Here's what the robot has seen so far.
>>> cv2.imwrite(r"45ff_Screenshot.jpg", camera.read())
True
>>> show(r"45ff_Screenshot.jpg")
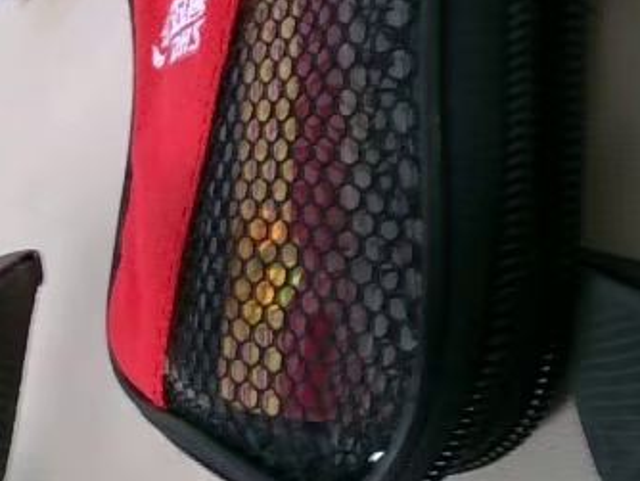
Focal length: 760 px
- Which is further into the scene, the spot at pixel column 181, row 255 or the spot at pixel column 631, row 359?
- The spot at pixel column 181, row 255.
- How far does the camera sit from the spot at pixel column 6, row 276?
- About 3.4 inches.
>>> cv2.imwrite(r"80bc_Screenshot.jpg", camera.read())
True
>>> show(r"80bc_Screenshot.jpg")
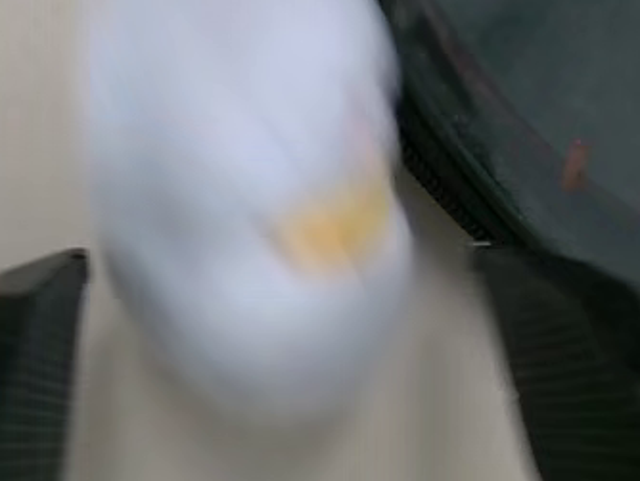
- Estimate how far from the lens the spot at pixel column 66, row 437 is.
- About 3.4 inches.
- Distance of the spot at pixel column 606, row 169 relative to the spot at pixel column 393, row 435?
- About 2.4 inches.
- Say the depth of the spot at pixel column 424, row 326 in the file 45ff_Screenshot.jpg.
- About 3.7 inches.
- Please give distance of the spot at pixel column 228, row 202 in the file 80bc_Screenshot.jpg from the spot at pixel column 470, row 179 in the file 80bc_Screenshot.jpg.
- About 2.1 inches.
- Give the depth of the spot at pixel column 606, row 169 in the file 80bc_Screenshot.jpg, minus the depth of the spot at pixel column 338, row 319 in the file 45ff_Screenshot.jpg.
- 1.4 inches.
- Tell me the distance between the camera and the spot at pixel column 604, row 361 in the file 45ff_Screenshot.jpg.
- About 3.6 inches.
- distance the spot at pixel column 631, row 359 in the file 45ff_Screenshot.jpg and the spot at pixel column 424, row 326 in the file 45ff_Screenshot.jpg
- About 0.9 inches.
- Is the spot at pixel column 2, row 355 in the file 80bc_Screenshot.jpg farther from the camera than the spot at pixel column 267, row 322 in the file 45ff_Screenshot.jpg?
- No.
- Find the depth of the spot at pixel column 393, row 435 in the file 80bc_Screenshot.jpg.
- About 5.6 inches.
